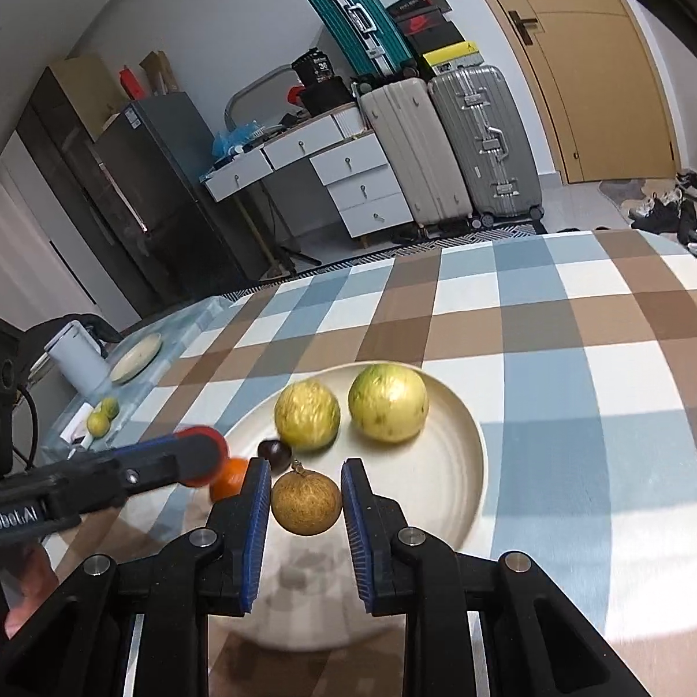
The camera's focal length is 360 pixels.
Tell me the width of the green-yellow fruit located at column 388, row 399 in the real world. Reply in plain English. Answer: Maybe 4.8 cm.
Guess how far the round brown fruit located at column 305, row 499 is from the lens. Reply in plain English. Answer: The camera is 11.4 cm from the round brown fruit located at column 305, row 499.
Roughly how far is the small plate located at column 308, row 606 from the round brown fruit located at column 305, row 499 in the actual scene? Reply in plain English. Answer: It comes to 9.6 cm.
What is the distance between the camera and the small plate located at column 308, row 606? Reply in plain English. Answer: 16.5 cm or so.
